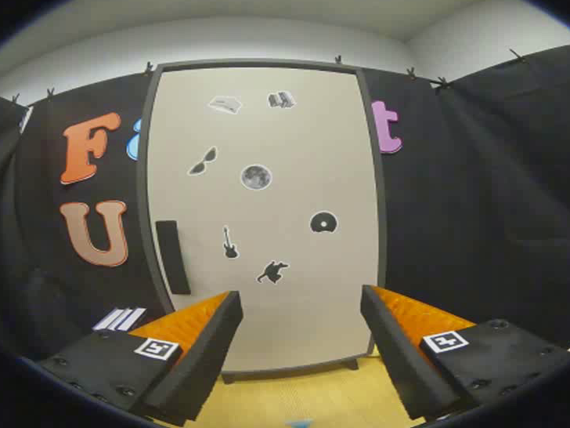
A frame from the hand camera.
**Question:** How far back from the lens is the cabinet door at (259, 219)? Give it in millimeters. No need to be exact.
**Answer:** Approx. 386 mm

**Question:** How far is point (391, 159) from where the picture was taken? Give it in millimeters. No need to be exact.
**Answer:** Approx. 989 mm

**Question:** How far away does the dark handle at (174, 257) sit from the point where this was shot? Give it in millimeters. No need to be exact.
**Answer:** Approx. 338 mm

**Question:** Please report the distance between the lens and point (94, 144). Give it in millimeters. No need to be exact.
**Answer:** Approx. 736 mm

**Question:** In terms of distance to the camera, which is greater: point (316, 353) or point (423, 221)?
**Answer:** Point (423, 221)

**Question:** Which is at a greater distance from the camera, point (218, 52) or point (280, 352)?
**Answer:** Point (218, 52)

